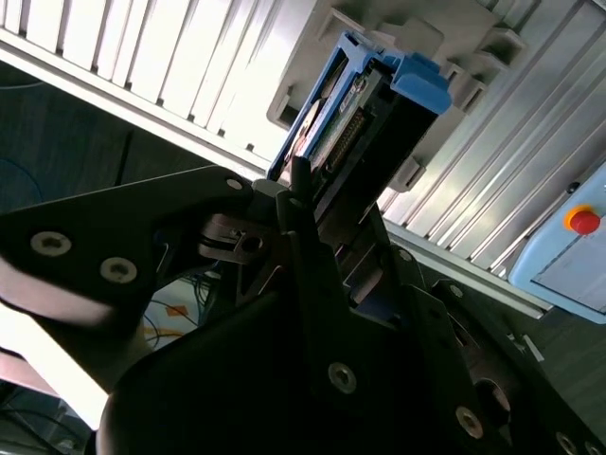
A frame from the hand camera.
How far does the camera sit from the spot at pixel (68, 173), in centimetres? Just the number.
138.3
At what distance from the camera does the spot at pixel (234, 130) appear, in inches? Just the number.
18.2
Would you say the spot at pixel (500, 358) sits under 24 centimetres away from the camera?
yes
